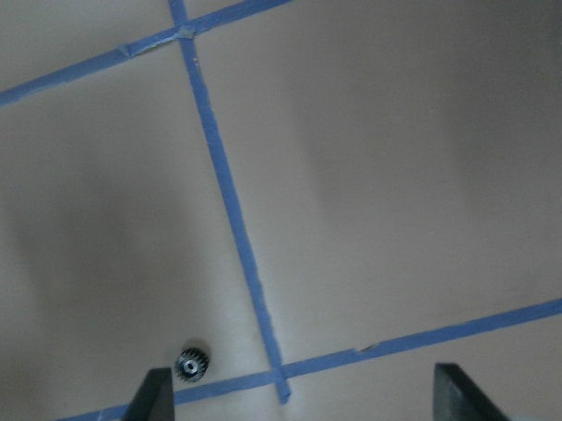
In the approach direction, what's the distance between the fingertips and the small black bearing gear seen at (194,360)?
13.7 centimetres

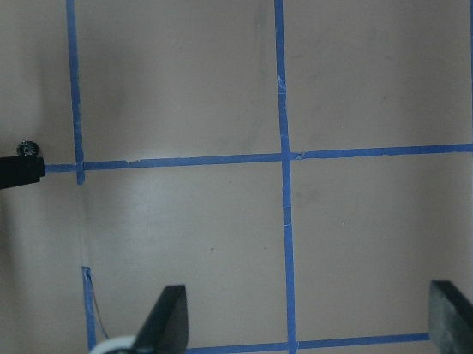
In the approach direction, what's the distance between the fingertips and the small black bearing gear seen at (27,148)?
31.3 centimetres

